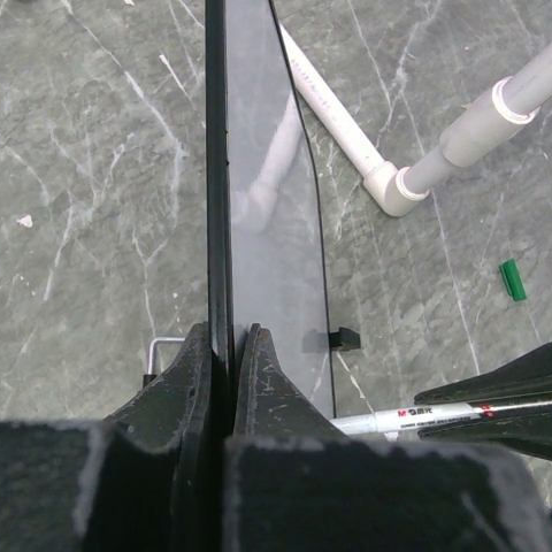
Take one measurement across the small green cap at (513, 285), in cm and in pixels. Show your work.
Real size ≈ 4.0 cm
Opposite edges: (505, 261), (518, 300)
Size in pixels = √((518 − 505)² + (300 − 261)²) = 41 px
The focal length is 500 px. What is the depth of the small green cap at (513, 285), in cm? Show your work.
Depth = focal length × real size / size in pixels = 500 × 4.0 / 41 = 48.8 cm
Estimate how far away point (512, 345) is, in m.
0.474
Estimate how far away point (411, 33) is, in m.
0.559
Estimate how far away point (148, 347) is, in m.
0.401
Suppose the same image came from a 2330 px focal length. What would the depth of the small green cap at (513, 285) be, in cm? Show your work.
Depth = focal length × real size / size in pixels = 2330 × 4.0 / 41 = 227.3 cm
